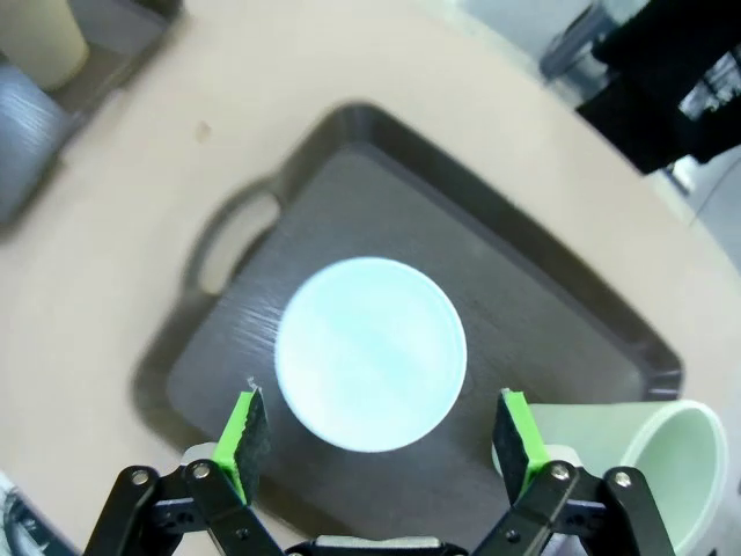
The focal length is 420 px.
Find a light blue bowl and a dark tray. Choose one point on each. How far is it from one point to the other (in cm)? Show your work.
Light blue bowl: at (372, 341), depth ≈ 24.4 cm
Dark tray: at (366, 188), depth ≈ 31.4 cm
Difference across the image ≈ 10.7 cm
Depth difference = 31.4 - 24.4 = 7.0 cm
Straight-line distance = sqrt(difference across the image^2 + depth difference^2) = sqrt(10.7^2 + 7.0^2) = 12.8 cm
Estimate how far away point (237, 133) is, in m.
0.31
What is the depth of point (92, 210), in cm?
28.3
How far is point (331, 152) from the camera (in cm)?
31.1
